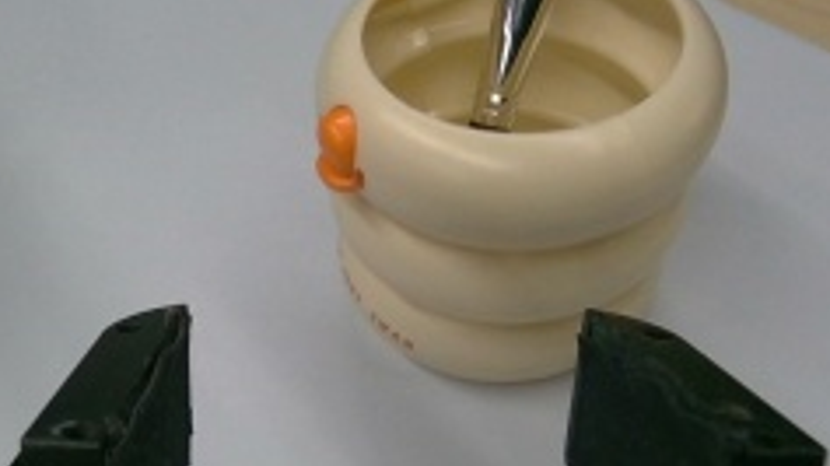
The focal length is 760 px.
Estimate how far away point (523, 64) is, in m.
0.21
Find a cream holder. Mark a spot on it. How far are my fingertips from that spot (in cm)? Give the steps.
Where the fingertips would meet: pixel (367, 349), depth ≈ 11.2 cm
Cream holder: pixel (506, 225), depth ≈ 17.8 cm
Forward = object depth - fingertip depth = 17.8 - 11.2 = 6.6 cm
Right of the fingertips ≈ 3.8 cm
Down from the fingertips ≈ -2.5 cm
Straight-line distance = sqrt(forward^2 + right^2 + down^2) = sqrt(6.6^2 + 3.8^2 + (-2.5)^2) = 8.0 cm
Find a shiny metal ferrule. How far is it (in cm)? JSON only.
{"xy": [523, 8], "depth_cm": 20.4}
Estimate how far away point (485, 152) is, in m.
0.17
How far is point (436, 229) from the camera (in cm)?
18.4
